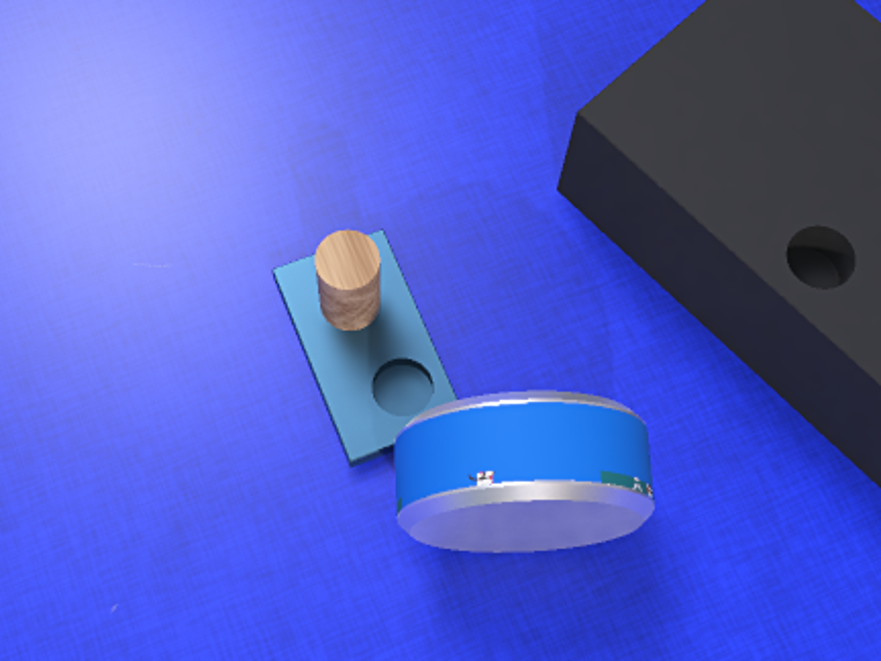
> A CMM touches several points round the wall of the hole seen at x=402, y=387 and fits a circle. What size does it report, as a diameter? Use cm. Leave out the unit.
2.3
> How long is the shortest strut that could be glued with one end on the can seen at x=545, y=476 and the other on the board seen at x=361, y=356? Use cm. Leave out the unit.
1.2
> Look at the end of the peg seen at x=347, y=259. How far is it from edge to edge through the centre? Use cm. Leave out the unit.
2.3
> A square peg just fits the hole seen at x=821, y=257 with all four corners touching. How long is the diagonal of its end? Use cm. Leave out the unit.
2.4
